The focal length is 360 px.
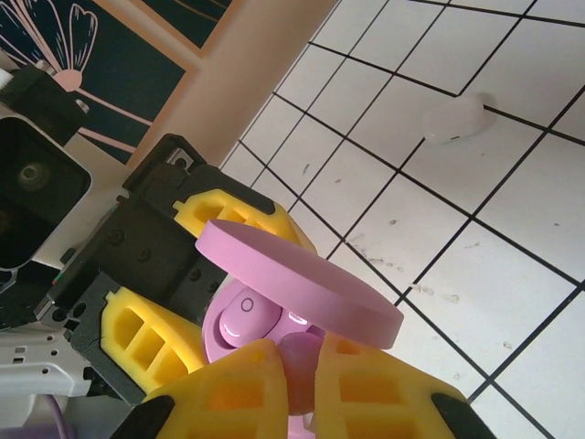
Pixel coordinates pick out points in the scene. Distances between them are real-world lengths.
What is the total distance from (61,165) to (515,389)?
1.075 ft

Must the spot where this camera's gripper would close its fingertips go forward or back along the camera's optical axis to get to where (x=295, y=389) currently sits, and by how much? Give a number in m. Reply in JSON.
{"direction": "back", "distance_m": 0.020}

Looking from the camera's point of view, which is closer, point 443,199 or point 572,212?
point 572,212

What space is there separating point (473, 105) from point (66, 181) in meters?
0.364

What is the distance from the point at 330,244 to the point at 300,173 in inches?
4.96

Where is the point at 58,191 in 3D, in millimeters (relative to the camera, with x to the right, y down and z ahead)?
(-75, -10, 115)

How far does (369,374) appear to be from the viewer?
2.76 inches

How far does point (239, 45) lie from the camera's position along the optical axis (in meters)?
0.621

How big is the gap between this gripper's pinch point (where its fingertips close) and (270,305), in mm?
20

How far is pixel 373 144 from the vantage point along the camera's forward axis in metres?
0.442

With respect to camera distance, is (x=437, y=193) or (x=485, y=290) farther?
(x=437, y=193)

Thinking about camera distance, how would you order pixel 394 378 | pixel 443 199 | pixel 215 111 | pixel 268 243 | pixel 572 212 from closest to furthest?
pixel 394 378 → pixel 268 243 → pixel 572 212 → pixel 443 199 → pixel 215 111

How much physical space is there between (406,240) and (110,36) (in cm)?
50.6

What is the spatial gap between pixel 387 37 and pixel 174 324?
492 millimetres

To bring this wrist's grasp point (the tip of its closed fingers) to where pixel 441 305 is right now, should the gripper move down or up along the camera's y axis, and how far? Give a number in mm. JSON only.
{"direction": "down", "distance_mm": 41}

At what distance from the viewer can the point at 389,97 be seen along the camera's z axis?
450 millimetres

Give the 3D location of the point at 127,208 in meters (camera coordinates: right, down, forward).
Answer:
(-0.067, -0.006, 0.147)

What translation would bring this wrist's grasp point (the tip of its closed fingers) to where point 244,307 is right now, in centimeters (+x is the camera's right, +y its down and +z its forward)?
(-1.7, -0.9, 1.8)

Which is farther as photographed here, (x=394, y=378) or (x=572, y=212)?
(x=572, y=212)

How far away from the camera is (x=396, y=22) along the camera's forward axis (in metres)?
0.485

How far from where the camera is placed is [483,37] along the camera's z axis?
0.394 metres

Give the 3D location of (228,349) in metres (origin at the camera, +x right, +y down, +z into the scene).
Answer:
(-0.020, 0.039, 0.110)

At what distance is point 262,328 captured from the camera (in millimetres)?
107

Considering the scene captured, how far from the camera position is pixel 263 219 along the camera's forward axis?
131 millimetres

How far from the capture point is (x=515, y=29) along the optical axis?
0.373m

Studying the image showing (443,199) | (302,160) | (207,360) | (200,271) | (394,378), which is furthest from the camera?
(302,160)

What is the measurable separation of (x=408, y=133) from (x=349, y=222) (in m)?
0.123
